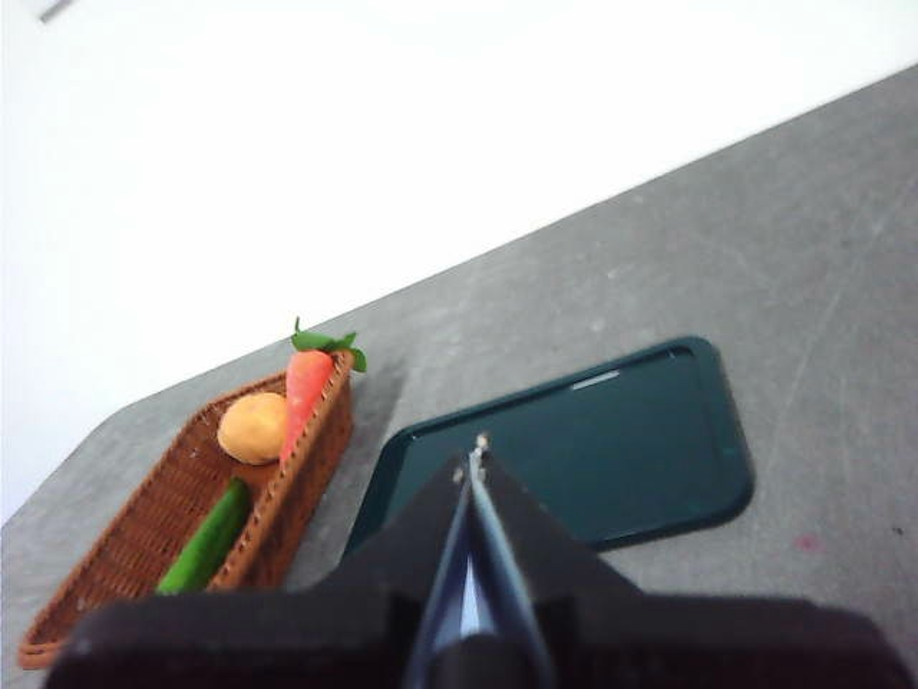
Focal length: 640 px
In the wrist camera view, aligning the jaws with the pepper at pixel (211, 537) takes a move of 20 centimetres to the left and 24 centimetres down.
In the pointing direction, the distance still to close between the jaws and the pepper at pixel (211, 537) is 30 centimetres.
